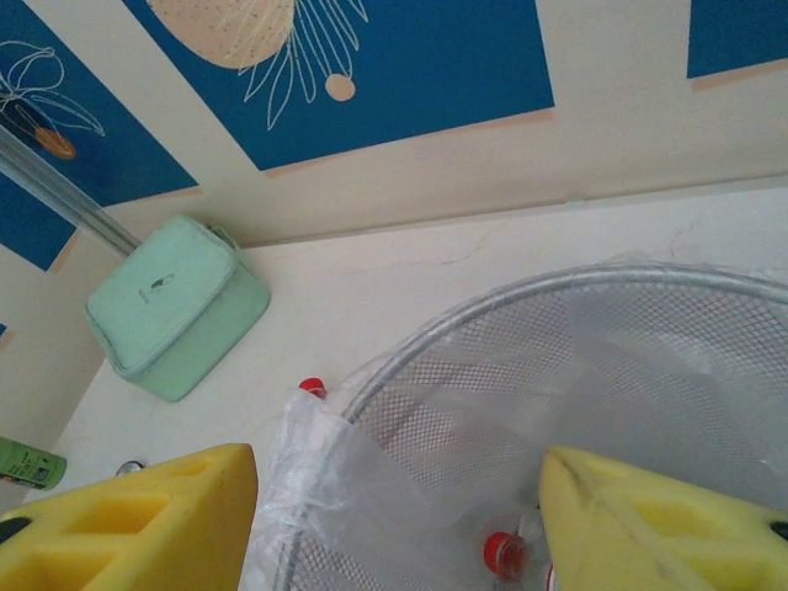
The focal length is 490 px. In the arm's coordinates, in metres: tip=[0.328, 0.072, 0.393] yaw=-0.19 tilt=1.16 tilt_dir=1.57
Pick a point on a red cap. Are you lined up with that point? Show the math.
Red cap: at (499, 553)
Going straight down, the gripper lands: below the image
Error right in the image ≈ -0.047 m
Error up in the image ≈ 0.037 m
Image right, in the arm's axes = (cos(yaw), sin(yaw)) = (cos(-0.19), sin(-0.19)) = (0.982, -0.189)
Image up, in the arm's axes = (-sin(yaw), cos(yaw)) = (0.189, 0.982)
Move = error right × image right + error up × image up = -0.047 × (0.982, -0.189) + 0.037 × (0.189, 0.982) = (-0.039, 0.045) m
Goal = tip + move = (0.328, 0.072) + (-0.039, 0.045) = (0.289, 0.117) m
Distance to move = √((-0.039)² + 0.045²) = 0.060 m
Lined up (within 0.02 m)? 0.060 ≥ 0.02, so no
